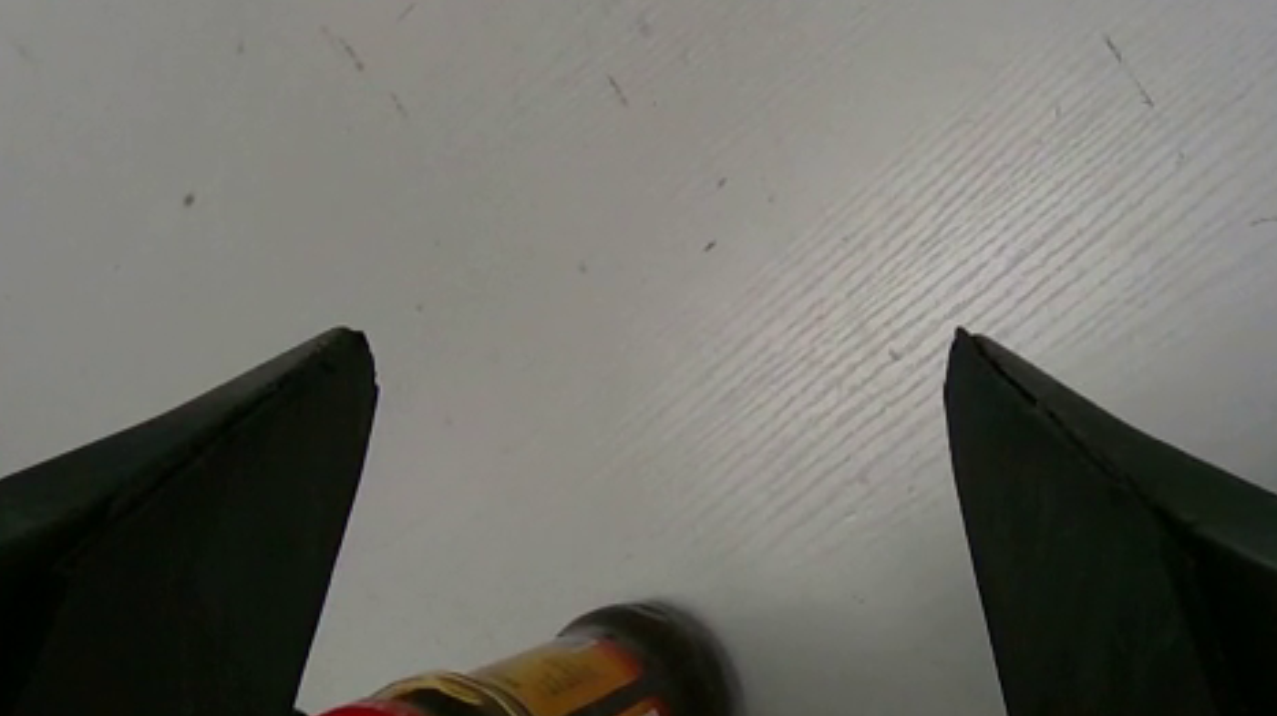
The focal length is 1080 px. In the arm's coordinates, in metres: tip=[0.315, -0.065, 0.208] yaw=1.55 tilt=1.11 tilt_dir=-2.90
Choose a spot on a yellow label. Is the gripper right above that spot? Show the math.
Yellow label: at (559, 679)
Going straight down, the gripper lands at: (982, 382)
Error right in the picture ≈ -0.096 m
Error up in the picture ≈ -0.079 m
Picture right, in the arm's axes = (cos(yaw), sin(yaw)) = (cos(1.55), sin(1.55)) = (0.021, 1.000)
Picture up, in the arm's axes = (-sin(yaw), cos(yaw)) = (-1.000, 0.021)
Move = error right × picture right + error up × picture up = -0.096 × (0.021, 1.000) + (-0.079) × (-1.000, 0.021) = (0.077, -0.098) m
New position = tip + move = (0.315, -0.065) + (0.077, -0.098) = (0.392, -0.163) m
Length of the move = √(0.077² + (-0.098)²) = 0.125 m
Lined up (within 0.02 m)? 0.125 ≥ 0.02, so no
